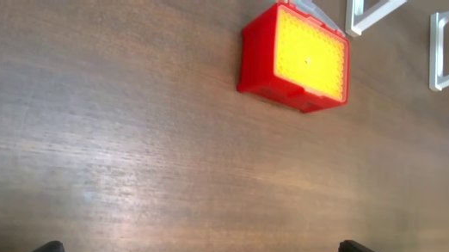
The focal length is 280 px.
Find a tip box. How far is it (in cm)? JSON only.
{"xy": [297, 62], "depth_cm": 29.8}
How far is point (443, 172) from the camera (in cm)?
58.1
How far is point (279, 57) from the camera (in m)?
0.28
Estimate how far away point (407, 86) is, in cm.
53.2
